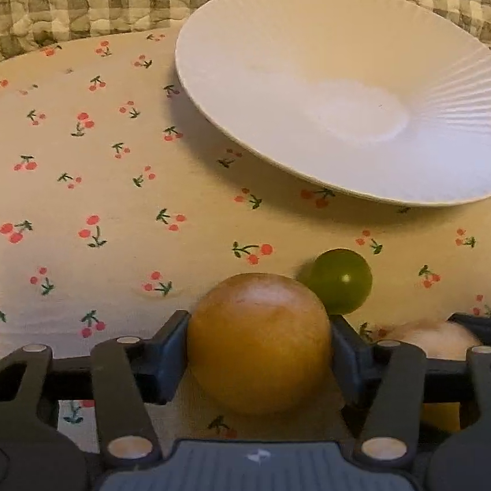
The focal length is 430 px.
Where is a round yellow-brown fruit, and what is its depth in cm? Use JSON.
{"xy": [260, 342], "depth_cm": 12.2}
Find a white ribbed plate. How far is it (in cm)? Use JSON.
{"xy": [271, 71], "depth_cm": 24.9}
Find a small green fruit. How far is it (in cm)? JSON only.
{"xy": [341, 279], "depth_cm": 16.6}
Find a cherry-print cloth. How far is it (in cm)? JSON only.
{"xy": [39, 174], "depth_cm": 21.0}
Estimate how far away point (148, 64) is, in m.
0.265
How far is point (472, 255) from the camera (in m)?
0.202
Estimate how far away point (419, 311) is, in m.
0.183
